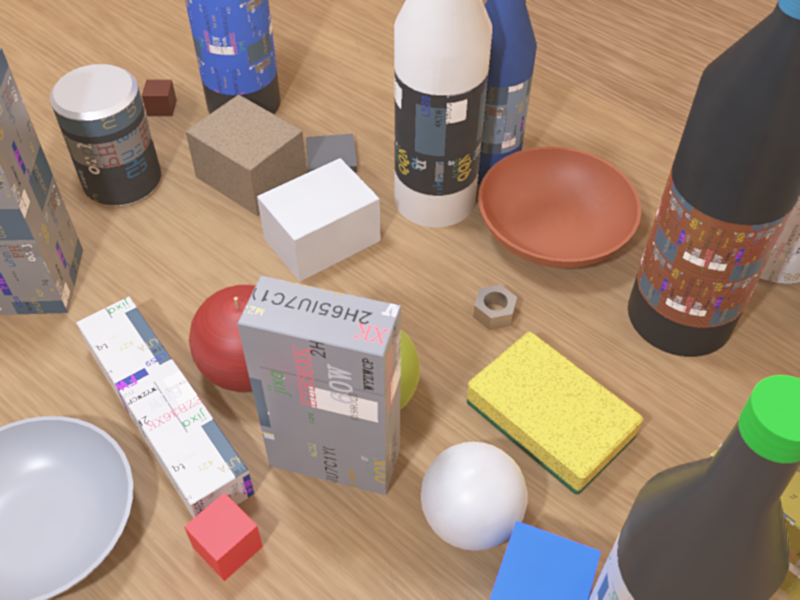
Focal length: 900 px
camera to the ball seen at x=473, y=496 distance pls
Tell me briefly. -> The ball seen at x=473, y=496 sits about 57.8 cm away.
In this picture, how far from the camera is the bowl seen at x=559, y=206? Tell me briefly. -> 83.2 cm, roughly.
Please tell me whether the spot at x=586, y=148 or the nut seen at x=496, y=298 is farther from the camera. Tell me briefly. -> The spot at x=586, y=148 is further away.
Camera distance of the spot at x=178, y=262? Tell me briefly. -> Somewhere near 79.2 cm.
What's the z-distance of the sponge seen at x=553, y=411 from the camera? Tell me briefly. -> Roughly 66.4 cm.
If you measured straight from the bowl seen at x=559, y=206 to the ball seen at x=473, y=496 with a ruler, what would you get? Tell me briefly. -> Best guess: 34.6 cm.
Determine whether the spot at x=616, y=233 is positioned farther from the camera than the spot at x=65, y=488. Return a boolean. -> True
